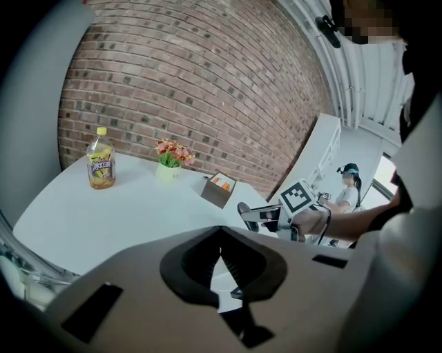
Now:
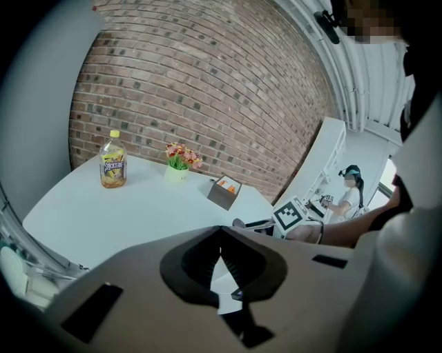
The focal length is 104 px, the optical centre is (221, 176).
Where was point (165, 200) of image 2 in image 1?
[156, 200]
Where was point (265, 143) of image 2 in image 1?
[260, 138]
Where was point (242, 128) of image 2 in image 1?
[236, 123]
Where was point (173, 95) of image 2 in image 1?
[164, 89]
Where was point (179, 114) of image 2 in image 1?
[170, 109]
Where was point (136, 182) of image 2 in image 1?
[126, 181]
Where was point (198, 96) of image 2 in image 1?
[191, 90]
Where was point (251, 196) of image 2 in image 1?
[246, 193]
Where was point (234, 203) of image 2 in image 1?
[229, 201]
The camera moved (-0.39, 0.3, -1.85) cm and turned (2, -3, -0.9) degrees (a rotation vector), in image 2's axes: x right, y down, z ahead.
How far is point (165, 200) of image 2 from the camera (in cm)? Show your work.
In image 1: (156, 200)
Lens distortion: too large to triangulate
Depth: about 38.0 cm
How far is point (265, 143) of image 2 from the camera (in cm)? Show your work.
In image 1: (260, 138)
Lens distortion: small
Corrected for the turn = (260, 138) rotated by (-2, 3, 0.9) degrees = (266, 142)
Shift in x = 266 - 265 = 1 px, too small to triangulate
Depth: about 85.2 cm
